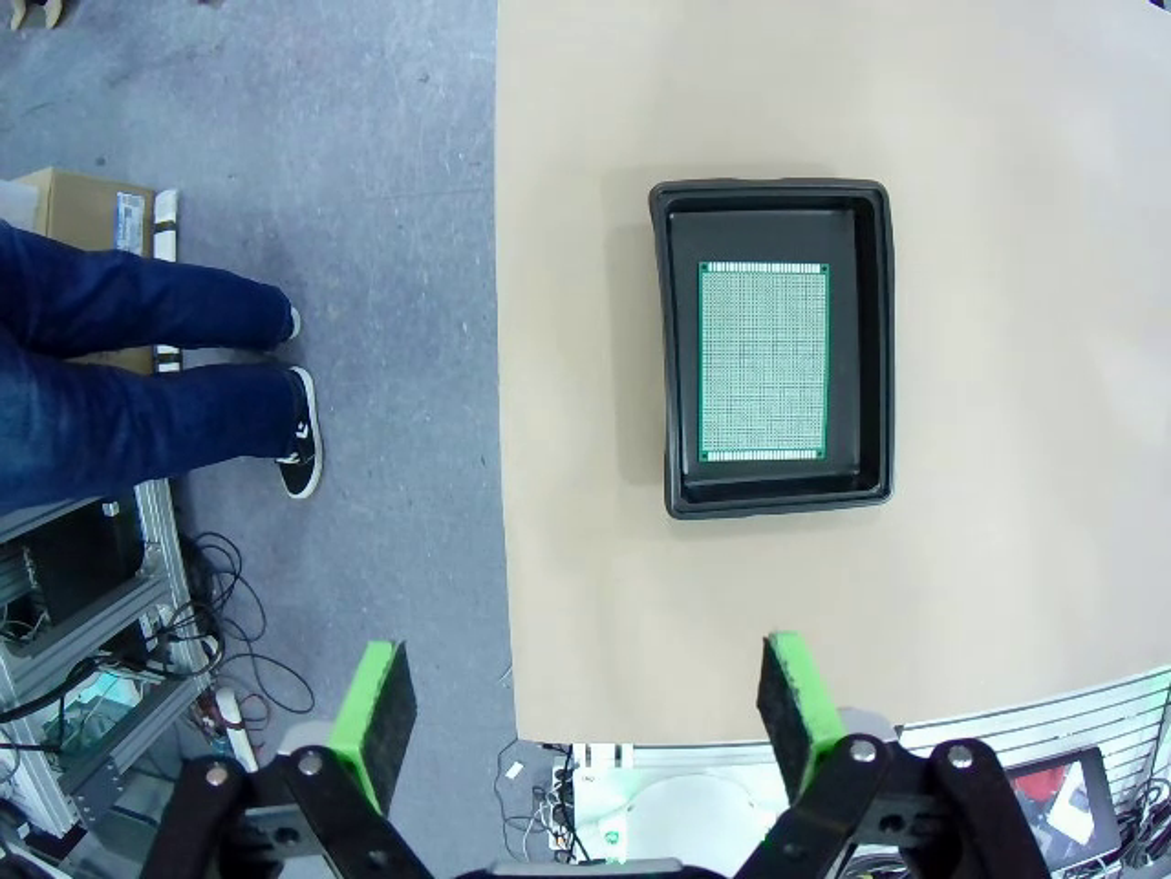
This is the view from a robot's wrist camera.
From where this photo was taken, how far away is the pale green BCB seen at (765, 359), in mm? 383 millimetres
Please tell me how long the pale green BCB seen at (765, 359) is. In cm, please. 12.0 centimetres
